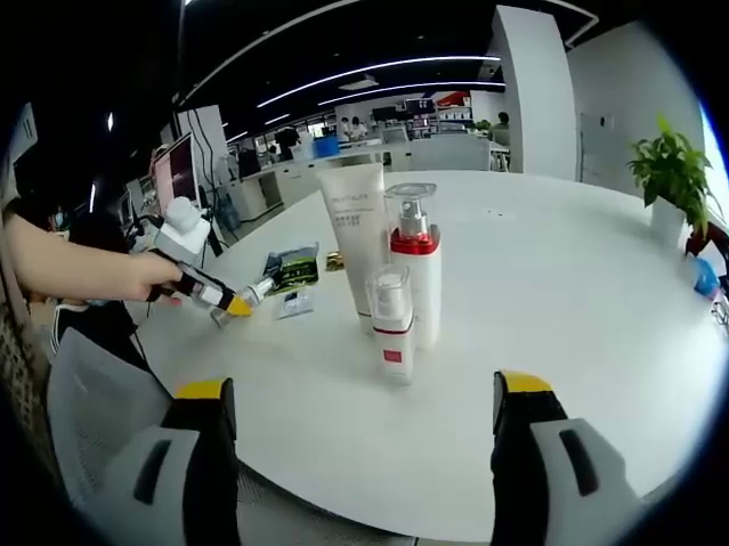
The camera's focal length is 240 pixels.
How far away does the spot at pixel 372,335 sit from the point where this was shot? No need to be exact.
around 0.28 metres

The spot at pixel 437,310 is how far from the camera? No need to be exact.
around 0.22 metres

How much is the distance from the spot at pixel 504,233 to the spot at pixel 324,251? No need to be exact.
around 0.37 metres

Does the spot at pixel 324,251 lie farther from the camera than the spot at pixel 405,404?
yes

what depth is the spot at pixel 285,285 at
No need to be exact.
around 0.40 metres

